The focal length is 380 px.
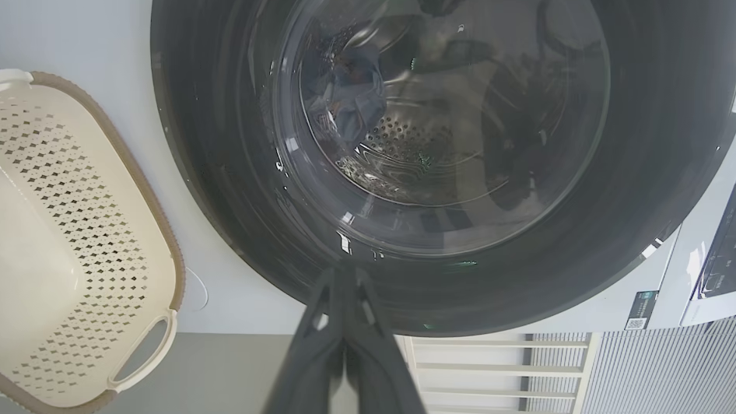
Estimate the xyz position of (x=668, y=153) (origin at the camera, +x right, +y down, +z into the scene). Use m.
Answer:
(0.225, -0.040, 0.287)

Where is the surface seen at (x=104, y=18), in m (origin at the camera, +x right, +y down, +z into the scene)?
(-0.240, -0.173, 0.331)

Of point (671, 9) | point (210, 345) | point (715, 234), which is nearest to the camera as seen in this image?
point (671, 9)

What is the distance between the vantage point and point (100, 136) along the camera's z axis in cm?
37.6

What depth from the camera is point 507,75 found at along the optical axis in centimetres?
33.9

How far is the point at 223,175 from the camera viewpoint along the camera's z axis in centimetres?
35.7

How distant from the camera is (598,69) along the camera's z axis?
0.298m

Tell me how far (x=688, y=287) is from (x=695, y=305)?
33 millimetres

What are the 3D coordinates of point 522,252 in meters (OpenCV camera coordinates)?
(0.150, 0.045, 0.375)

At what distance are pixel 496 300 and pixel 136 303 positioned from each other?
1.352 feet

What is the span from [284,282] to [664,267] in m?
0.392

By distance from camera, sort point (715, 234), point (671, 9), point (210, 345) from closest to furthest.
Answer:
1. point (671, 9)
2. point (715, 234)
3. point (210, 345)

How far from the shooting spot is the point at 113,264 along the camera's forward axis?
460mm

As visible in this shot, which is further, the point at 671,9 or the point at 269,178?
the point at 269,178

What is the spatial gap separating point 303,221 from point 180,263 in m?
0.181

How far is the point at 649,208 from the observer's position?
310mm

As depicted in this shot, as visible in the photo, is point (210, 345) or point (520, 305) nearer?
point (520, 305)

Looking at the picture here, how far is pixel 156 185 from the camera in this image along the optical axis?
42.5cm

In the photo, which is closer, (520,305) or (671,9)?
(671,9)

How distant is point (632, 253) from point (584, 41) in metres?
0.183

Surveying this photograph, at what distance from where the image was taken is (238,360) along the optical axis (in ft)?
2.546

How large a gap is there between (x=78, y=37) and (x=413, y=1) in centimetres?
31.5

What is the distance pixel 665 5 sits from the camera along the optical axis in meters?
0.250
